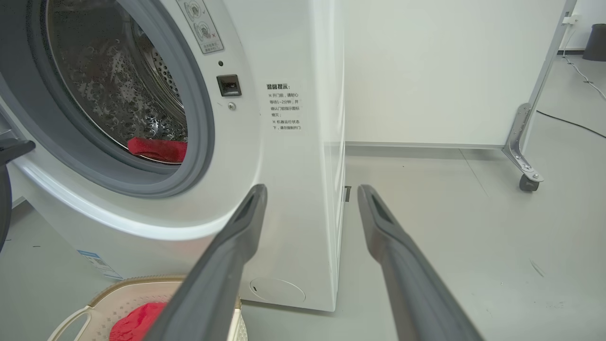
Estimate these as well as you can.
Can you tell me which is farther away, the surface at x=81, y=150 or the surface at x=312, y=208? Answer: The surface at x=81, y=150.
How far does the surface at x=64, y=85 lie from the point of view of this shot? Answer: 350 mm.
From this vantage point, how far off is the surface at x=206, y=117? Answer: 251 mm.
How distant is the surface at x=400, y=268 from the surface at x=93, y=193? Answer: 487 mm.
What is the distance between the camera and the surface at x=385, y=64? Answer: 698 mm.
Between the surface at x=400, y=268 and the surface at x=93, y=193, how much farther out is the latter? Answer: 309 mm.
